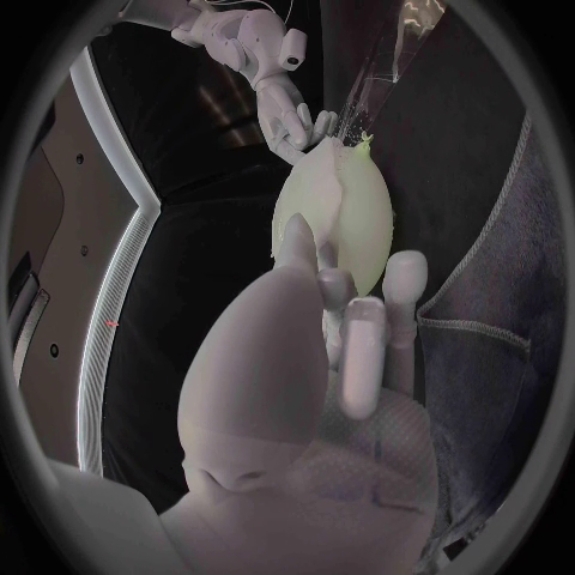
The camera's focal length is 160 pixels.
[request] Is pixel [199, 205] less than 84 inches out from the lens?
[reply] Yes.
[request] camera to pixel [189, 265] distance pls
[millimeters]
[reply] 788 millimeters.
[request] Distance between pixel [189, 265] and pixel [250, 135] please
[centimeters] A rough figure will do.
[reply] 70 centimeters.
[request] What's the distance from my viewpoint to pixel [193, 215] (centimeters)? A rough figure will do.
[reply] 92 centimeters.
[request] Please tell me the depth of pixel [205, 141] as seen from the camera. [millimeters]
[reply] 778 millimeters.
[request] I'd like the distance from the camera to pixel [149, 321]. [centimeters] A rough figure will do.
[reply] 72 centimeters.
